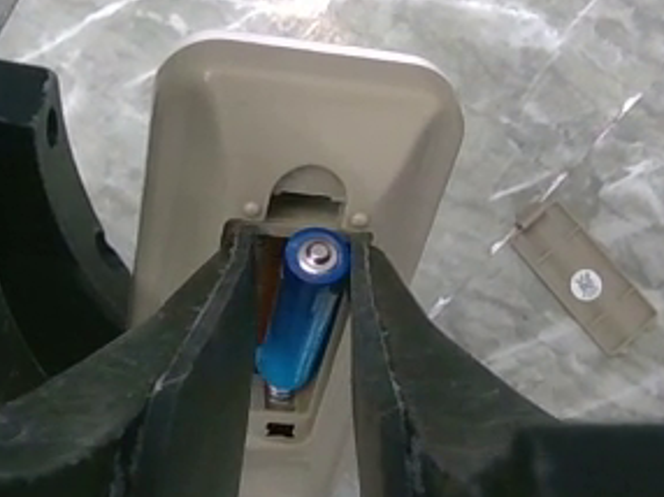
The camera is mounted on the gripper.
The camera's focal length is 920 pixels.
How far back from the lens is pixel 398,103? Roughly is fine. Use a full sentence.

The z-distance from the camera to pixel 398,103 is 5 inches.

How far back from the lens is pixel 261,231? Roughly is fine. Use a full sentence.

The z-distance from the camera to pixel 261,231 is 6 inches.

How far back from the lens is pixel 553,238? Roughly is fine. Use a full sentence.

The z-distance from the camera to pixel 553,238 is 13 inches.

How far back from the lens is pixel 342,149? Roughly is fine. Use a full sentence.

The z-distance from the camera to pixel 342,149 is 5 inches.

